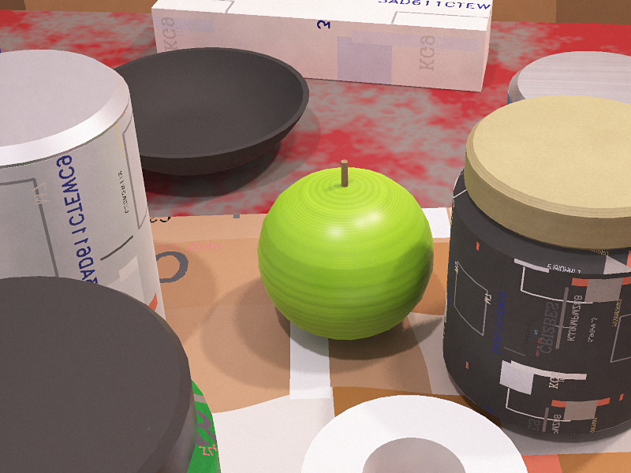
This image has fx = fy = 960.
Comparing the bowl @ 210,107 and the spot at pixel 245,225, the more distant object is the bowl @ 210,107.
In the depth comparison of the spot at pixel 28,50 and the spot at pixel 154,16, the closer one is the spot at pixel 28,50.
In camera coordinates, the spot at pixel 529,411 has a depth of 0.321 meters.
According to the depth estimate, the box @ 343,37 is 0.530 meters from the camera.
